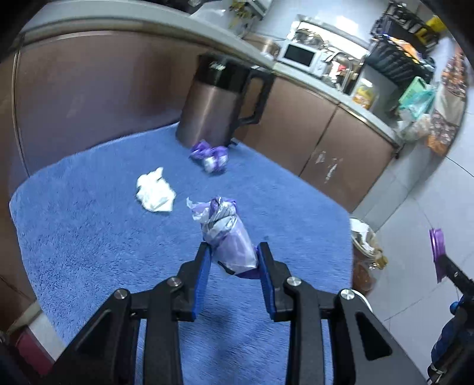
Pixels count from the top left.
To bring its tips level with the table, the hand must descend 10.3cm.
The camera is 20.9cm above the table.
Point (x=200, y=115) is 8.5cm above the table.
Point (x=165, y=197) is 1.7cm above the table.
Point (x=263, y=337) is 0.0cm above the table.
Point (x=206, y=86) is 15.8cm above the table.
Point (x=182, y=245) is 0.0cm above the table.
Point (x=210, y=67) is 20.3cm above the table.
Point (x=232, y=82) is 18.2cm above the table.
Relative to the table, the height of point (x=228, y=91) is 15.8cm.
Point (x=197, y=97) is 12.5cm above the table.
